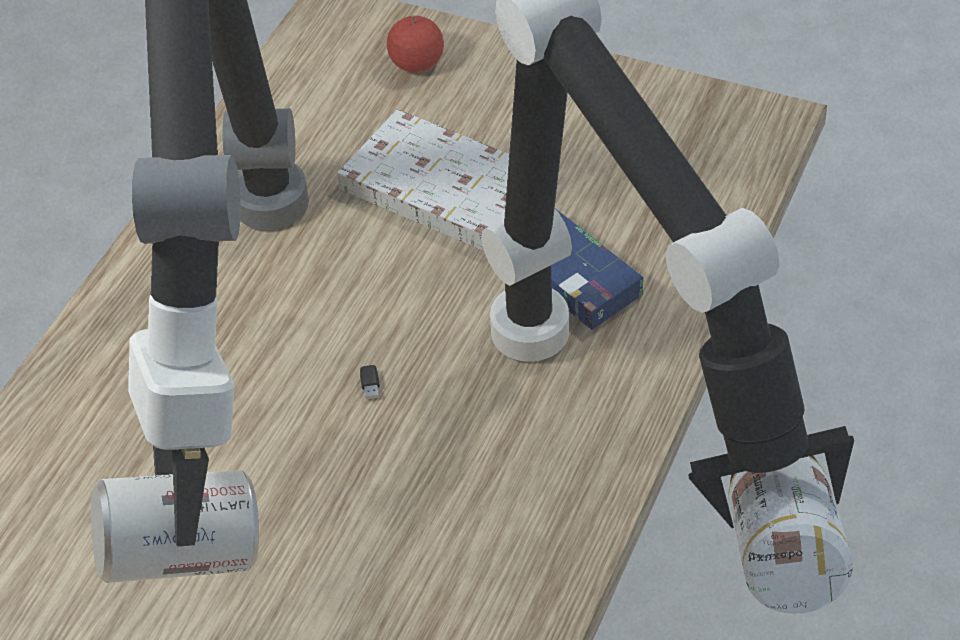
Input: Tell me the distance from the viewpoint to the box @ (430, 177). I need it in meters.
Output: 1.87 m
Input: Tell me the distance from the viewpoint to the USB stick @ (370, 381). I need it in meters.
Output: 1.72 m
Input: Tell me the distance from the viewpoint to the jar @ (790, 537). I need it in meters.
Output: 1.38 m
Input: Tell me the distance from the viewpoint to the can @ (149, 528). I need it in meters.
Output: 1.31 m
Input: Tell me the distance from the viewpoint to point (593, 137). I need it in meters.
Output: 1.93 m
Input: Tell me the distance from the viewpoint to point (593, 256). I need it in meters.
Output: 1.78 m
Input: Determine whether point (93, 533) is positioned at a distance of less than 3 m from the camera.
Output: yes
